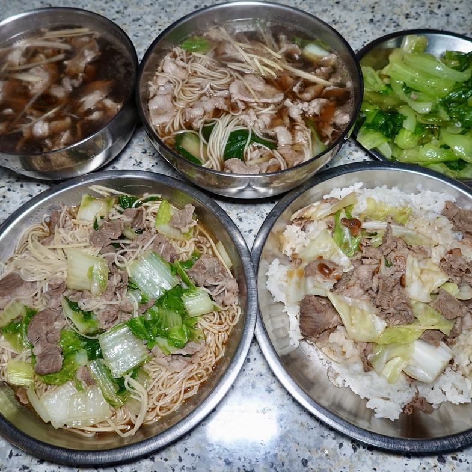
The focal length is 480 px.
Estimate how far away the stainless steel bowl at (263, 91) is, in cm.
42.1
